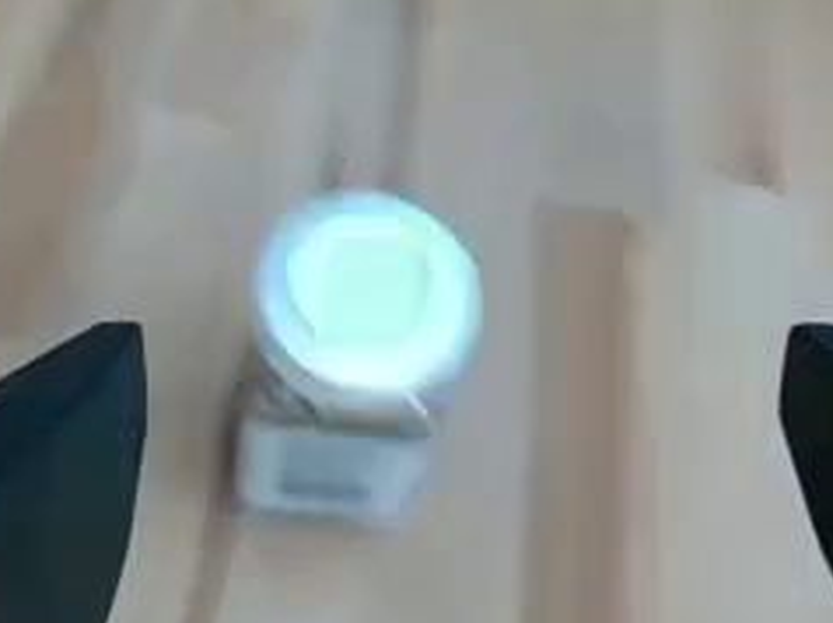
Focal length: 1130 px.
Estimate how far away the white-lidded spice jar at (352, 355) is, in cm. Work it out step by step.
True span ≈ 4.2 cm
Opposite edges: (256, 343), (461, 369)
Span in pixels = √((461 - 256)² + (369 - 343)²) = 207 px
Distance = focal length · true span / span in pixels = 1130 · 4.2 / 207 = 22.9 cm
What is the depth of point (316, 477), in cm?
28.4
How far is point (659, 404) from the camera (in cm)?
34.5
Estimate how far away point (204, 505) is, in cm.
31.1
